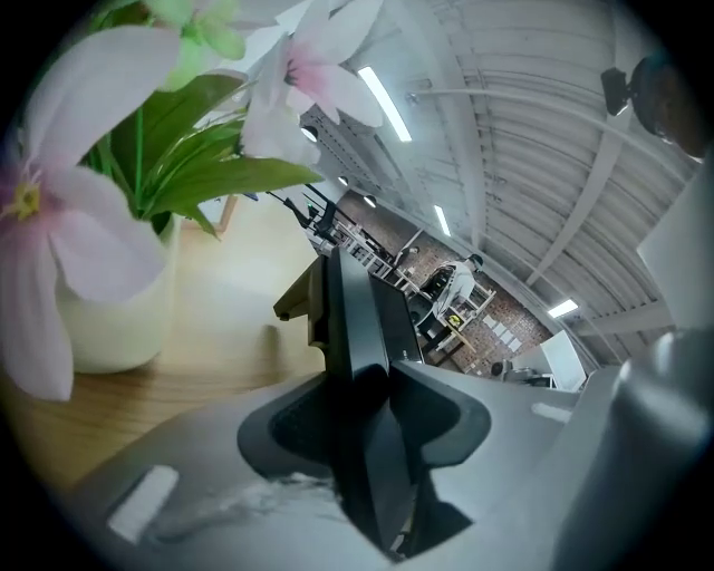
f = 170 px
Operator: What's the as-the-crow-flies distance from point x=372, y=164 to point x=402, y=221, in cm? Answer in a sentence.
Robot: Measured point to point, point x=372, y=164 and point x=402, y=221 are 200.5 cm apart.
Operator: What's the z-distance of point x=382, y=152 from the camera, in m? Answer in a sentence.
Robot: From the lens, point x=382, y=152 is about 3.383 m away.
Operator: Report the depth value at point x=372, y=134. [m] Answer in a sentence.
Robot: Point x=372, y=134 sits 2.953 m from the camera.
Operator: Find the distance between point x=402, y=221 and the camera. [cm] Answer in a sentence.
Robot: The range from the camera to point x=402, y=221 is 526.1 cm.
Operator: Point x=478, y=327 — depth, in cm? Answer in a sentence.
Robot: Point x=478, y=327 appears at a camera distance of 369.0 cm.
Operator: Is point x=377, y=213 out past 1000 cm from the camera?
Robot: No
